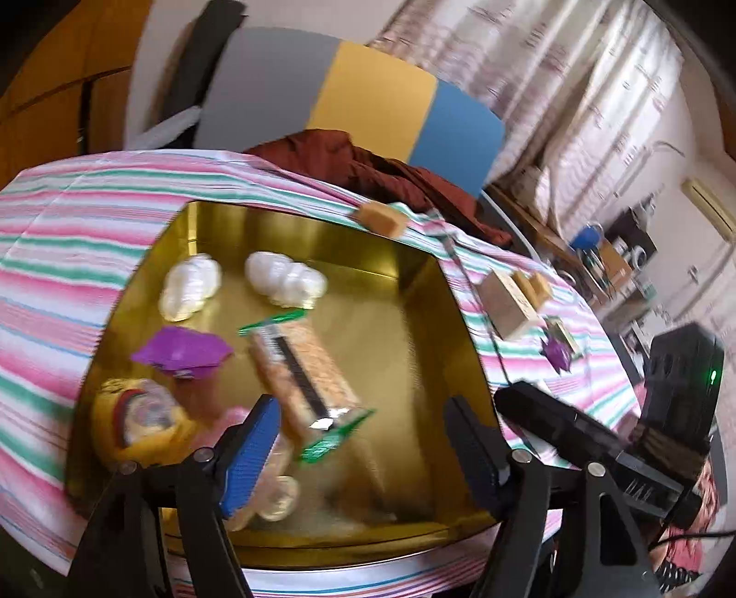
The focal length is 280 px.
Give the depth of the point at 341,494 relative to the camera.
That's 163 mm.
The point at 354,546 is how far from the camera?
It's about 136 mm away.
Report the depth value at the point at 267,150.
It's 464 mm away.
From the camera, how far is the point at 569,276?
1042 mm, roughly.
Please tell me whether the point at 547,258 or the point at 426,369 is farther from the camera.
It's the point at 547,258.
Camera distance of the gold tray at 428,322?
About 294 mm.
